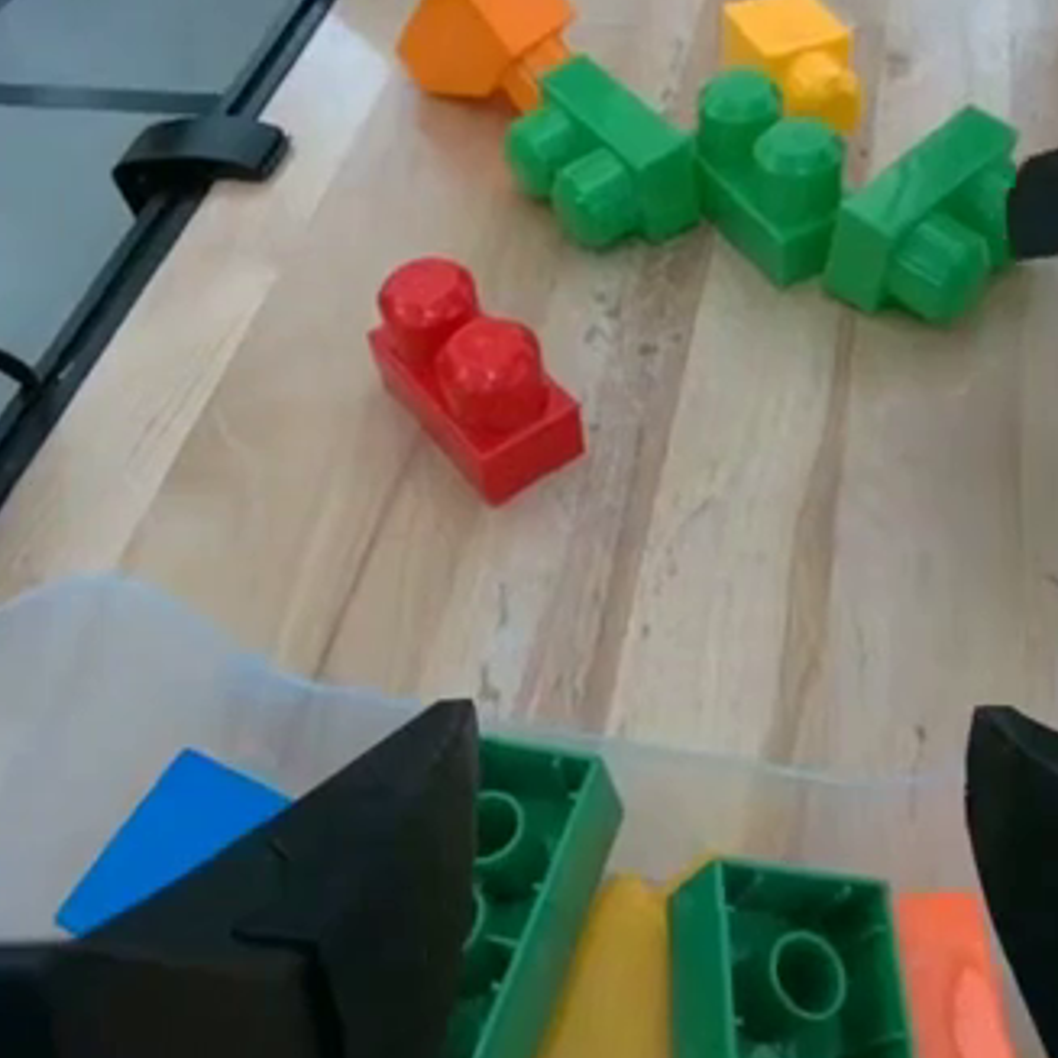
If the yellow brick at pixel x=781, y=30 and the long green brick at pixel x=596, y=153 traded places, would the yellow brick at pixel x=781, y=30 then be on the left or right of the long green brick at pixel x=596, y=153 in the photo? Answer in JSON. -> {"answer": "left"}
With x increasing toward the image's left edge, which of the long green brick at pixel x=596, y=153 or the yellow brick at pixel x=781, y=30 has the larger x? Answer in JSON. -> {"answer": "the long green brick"}
